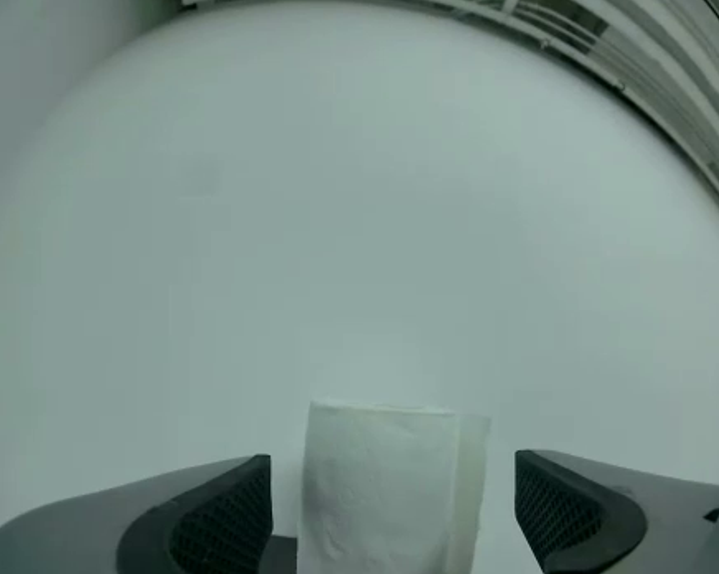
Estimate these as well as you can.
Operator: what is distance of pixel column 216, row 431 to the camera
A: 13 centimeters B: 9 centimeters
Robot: A
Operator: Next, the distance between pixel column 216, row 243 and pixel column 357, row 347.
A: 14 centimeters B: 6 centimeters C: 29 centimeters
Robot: A
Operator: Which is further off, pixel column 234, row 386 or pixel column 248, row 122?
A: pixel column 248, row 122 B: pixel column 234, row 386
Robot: A
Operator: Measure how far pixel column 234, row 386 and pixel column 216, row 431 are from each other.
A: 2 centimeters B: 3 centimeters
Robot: B
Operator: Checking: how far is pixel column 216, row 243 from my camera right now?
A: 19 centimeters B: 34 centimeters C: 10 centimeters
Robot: A
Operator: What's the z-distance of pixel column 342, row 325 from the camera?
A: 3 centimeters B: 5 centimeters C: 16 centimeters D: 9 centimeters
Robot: C
